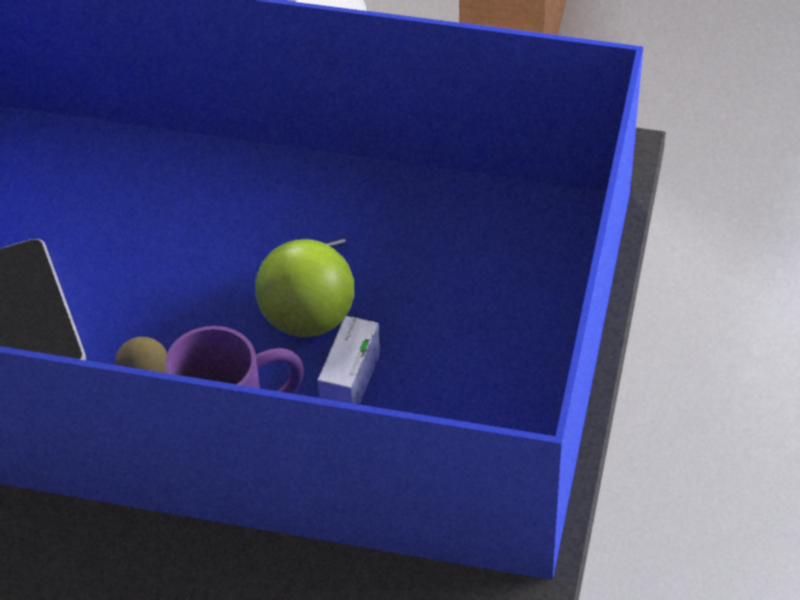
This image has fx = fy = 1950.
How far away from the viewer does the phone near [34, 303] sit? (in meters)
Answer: 1.61 m
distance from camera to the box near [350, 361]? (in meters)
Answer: 1.52 m
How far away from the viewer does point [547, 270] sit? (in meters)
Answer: 1.63 m
